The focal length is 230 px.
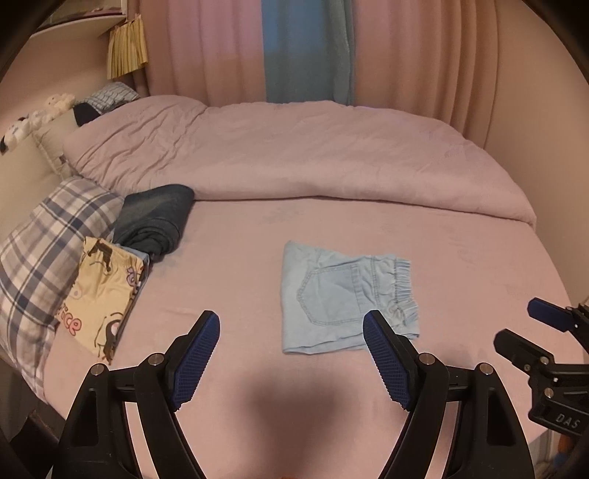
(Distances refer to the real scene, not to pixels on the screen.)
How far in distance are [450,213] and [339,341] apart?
1.570 feet

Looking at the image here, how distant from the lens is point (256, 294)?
0.387m

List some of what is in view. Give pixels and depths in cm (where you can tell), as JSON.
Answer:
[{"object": "cream printed garment", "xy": [99, 299]}, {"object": "pink bed sheet", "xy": [236, 265], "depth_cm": 43.3}, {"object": "folded dark denim garment", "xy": [158, 217], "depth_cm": 42.9}, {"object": "plaid pillow", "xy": [41, 258]}, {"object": "rumpled pink duvet", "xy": [295, 155], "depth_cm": 58.9}]

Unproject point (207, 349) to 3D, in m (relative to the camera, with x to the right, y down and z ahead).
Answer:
(-0.042, 0.049, 0.095)

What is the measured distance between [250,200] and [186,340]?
1.719ft

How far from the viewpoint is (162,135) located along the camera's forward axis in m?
0.718

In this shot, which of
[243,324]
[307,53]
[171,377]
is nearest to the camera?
[171,377]

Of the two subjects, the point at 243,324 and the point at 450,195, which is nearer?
the point at 243,324

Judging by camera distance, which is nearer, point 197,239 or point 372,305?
point 372,305

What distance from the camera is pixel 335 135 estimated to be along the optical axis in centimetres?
70.7

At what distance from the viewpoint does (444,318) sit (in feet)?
1.084

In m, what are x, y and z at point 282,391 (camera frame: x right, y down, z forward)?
(-0.018, 0.205, 0.275)

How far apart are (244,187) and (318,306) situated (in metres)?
0.353

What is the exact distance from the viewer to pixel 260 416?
0.248m

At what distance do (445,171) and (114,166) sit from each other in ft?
3.465

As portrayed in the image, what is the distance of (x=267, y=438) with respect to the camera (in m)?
0.225

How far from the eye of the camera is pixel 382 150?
61.9 cm

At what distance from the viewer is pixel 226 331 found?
0.340 m
